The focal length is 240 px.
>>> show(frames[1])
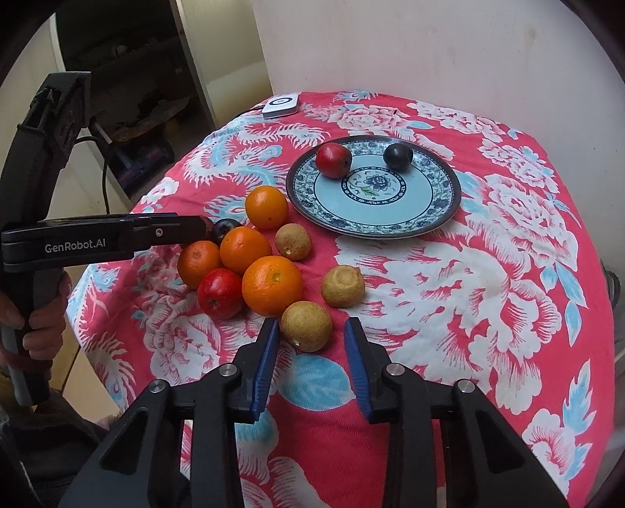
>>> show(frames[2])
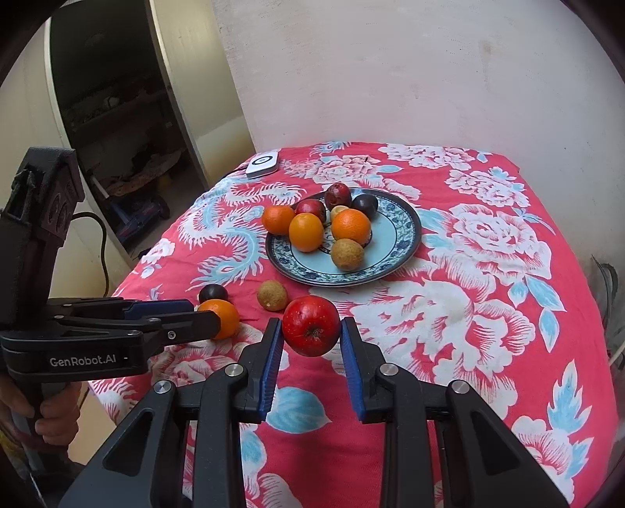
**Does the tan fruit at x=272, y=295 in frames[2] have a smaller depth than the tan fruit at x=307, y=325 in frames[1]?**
No

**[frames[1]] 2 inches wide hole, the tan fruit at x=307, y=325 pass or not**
Yes

